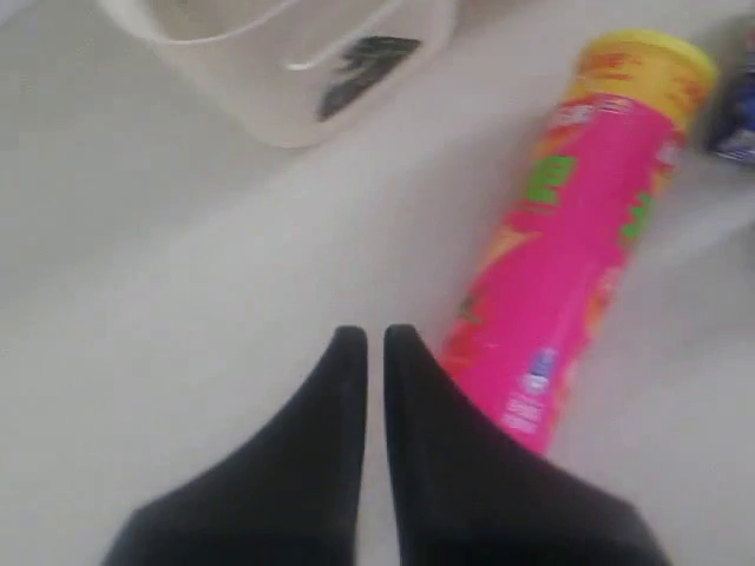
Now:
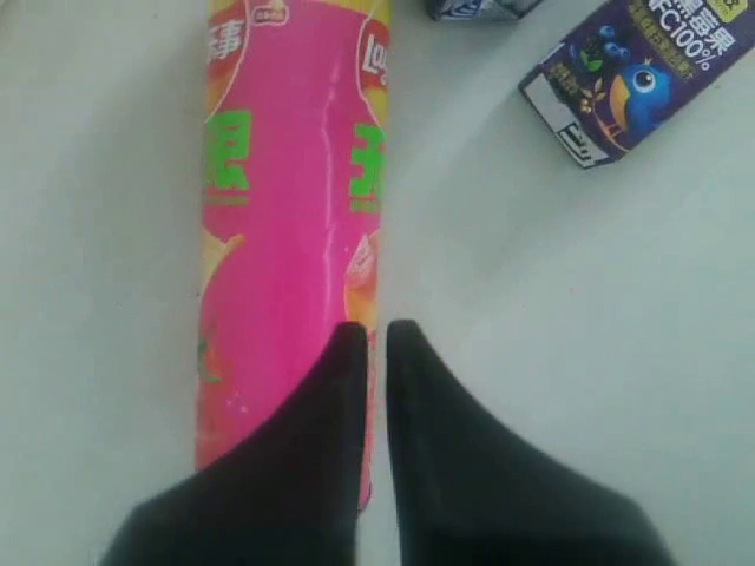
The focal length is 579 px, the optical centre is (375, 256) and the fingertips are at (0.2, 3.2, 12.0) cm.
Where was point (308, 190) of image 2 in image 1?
[594, 219]
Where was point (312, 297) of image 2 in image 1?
[567, 291]
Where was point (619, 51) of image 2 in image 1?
out of view
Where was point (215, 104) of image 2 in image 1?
[548, 151]
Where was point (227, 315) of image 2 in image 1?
[501, 283]
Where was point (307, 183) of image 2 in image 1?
[595, 215]
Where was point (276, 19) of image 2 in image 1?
[617, 110]
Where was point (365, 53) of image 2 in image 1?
[659, 149]
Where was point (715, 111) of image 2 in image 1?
out of view
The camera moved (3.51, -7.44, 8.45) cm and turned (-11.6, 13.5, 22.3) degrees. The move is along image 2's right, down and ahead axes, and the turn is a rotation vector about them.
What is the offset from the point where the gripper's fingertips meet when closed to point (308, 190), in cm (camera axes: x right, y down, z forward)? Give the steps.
Same point in image 1: (594, 219)
Lens distortion: small
Corrected for the turn = (594, 219) rotated by (11.6, -13.5, -22.3) degrees = (405, 51)
Shift in y = 51 − 190 = -139 px
Pixels from centre = 51 − 256 = -205 px
Depth = (focal length × move down − pixels from centre × move ahead) ÷ shift = (579 × (-7.44) − (-205) × 8.45) ÷ (-139) = (-4307.76 − (-1732.25)) ÷ (-139) = -2575.51 ÷ (-139) = 18.5 cm
Right of the camera = (x − centre x) × depth ÷ focal length = (308 − 375) × 18.5 ÷ 579 = -2.1 cm
Down from the camera = (y − centre y) × depth ÷ focal length = (190 − 256) × 18.5 ÷ 579 = -2.1 cm
From the fingertips = (right, down, depth) − fingertips = (-2.1, -2.1, 18.5) − (0.2, 3.2, 12.0) = (-2.3, -5.3, 6.5) cm
Between the fingers? no
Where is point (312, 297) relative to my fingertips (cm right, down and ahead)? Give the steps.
Same point in image 1: (567, 291)
Lens distortion: small
Corrected for the turn = (567, 291) rotated by (11.6, -13.5, -22.3) degrees = (406, 129)
Shift in y = 129 − 297 = -168 px
Pixels from centre = 129 − 256 = -127 px
Depth = (focal length × move down − pixels from centre × move ahead) ÷ shift = (579 × (-7.44) − (-127) × 8.45) ÷ (-168) = (-4307.76 − (-1073.15)) ÷ (-168) = -3234.61 ÷ (-168) = 19.3 cm
Right of the camera = (x − centre x) × depth ÷ focal length = (312 − 375) × 19.3 ÷ 579 = -2.1 cm
Down from the camera = (y − centre y) × depth ÷ focal length = (297 − 256) × 19.3 ÷ 579 = 1.4 cm
From the fingertips = (right, down, depth) − fingertips = (-2.1, 1.4, 19.3) − (0.2, 3.2, 12.0) = (-2.3, -1.8, 7.3) cm
Between the fingers? no
